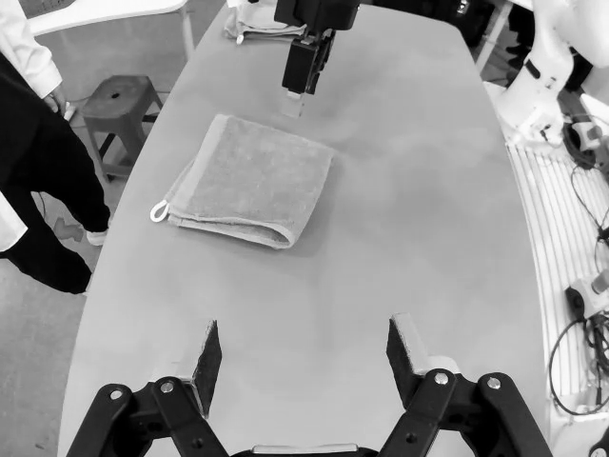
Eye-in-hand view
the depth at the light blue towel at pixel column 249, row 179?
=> About 46cm
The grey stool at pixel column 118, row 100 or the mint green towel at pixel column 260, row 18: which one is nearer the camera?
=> The mint green towel
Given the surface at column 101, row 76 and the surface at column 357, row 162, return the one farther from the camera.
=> The surface at column 101, row 76
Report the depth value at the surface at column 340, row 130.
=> About 51cm
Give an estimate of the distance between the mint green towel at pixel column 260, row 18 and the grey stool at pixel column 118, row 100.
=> About 87cm
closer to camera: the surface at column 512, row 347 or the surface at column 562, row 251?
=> The surface at column 512, row 347
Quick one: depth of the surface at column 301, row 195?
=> About 45cm
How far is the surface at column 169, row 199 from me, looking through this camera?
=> About 44cm
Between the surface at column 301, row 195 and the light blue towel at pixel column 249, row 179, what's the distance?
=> About 7cm
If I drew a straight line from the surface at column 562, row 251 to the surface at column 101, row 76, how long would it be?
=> About 255cm
